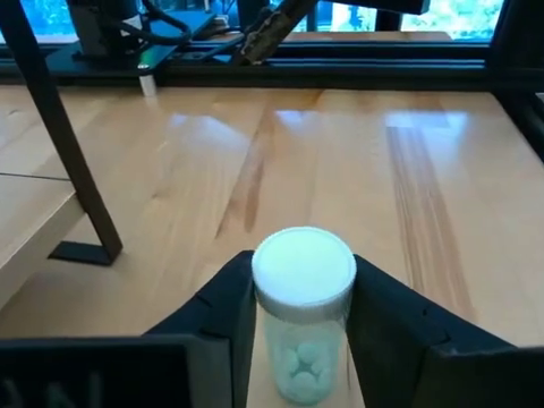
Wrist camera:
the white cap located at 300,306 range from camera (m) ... 0.083
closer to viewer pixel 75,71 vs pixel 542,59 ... pixel 542,59
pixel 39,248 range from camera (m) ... 0.132
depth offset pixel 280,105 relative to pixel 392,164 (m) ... 0.073
